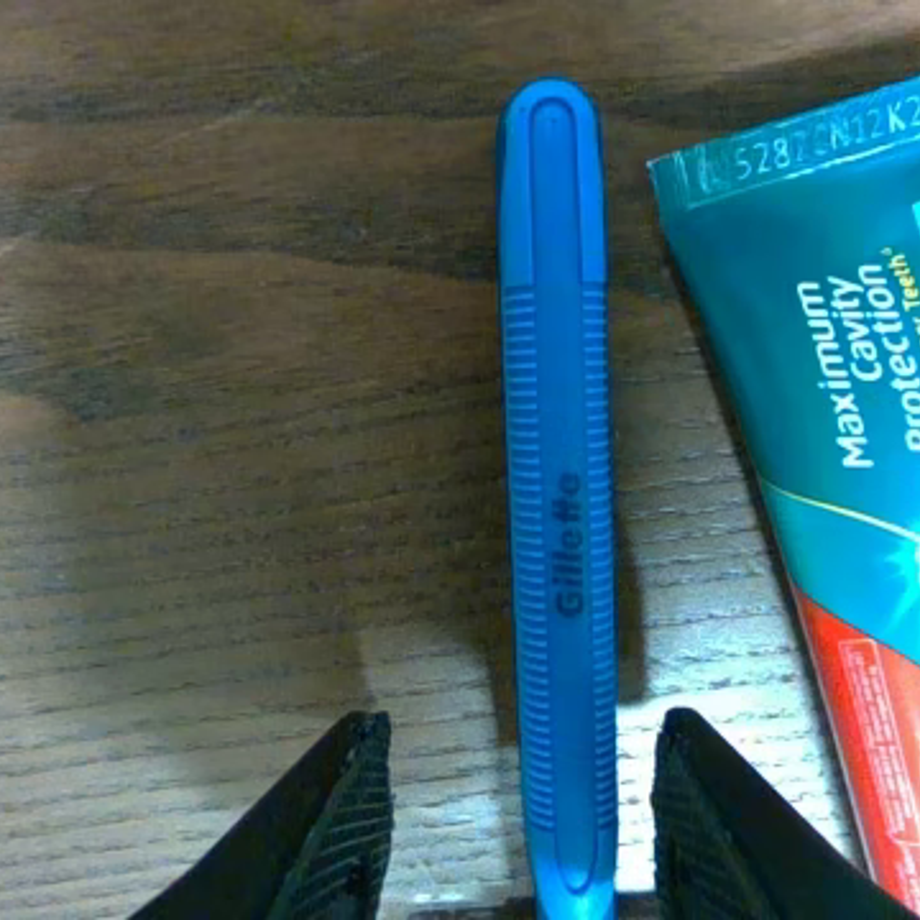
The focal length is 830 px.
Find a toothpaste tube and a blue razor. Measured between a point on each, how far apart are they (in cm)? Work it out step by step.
Toothpaste tube: at (821, 208), depth ≈ 8.3 cm
Blue razor: at (555, 267), depth ≈ 8.2 cm
Gap across the image ≈ 2.7 cm
Depth gap = 8.3 - 8.2 = 0.1 cm
Total distance = √(gap across the image² + depth gap²) = √(2.7² + 0.1²) = 2.7 cm
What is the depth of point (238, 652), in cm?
10.2
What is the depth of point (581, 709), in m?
0.09
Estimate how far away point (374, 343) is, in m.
0.09
